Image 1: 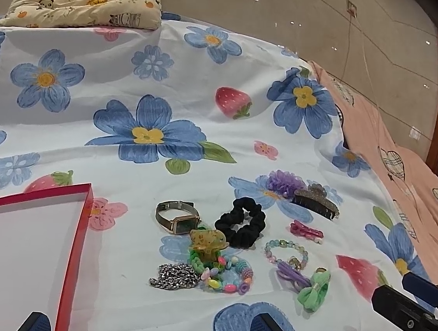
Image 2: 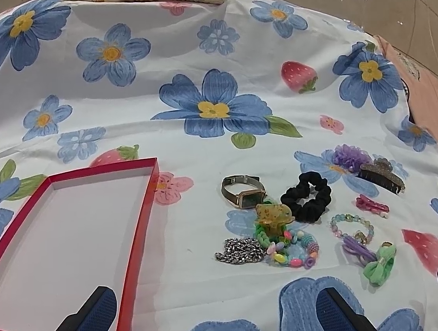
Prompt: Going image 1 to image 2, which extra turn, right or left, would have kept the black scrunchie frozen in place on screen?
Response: right

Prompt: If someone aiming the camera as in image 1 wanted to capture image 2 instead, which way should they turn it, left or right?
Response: left

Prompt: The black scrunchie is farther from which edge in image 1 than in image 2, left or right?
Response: right

